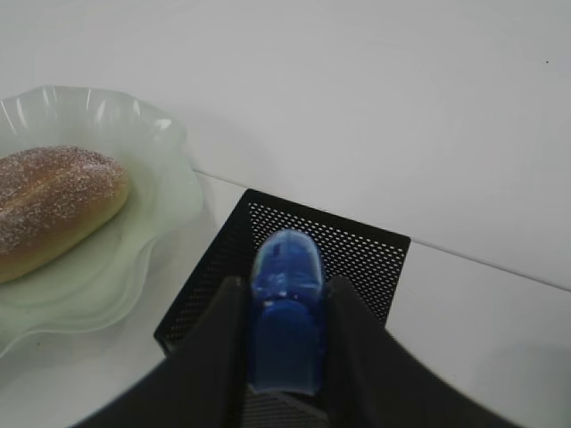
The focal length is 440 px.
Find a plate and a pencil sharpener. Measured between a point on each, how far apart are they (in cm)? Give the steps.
Plate: pixel (143, 259), depth ≈ 24.1 cm
Pencil sharpener: pixel (285, 308), depth ≈ 9.7 cm
Difference across the image ≈ 7.9 cm
Depth difference = 24.1 - 9.7 = 14.4 cm
Distance = √(difference across the image² + depth difference²) = √(7.9² + 14.4²) = 16.4 cm
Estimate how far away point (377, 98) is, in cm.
40.0
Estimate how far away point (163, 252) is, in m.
0.299
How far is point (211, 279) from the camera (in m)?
0.174
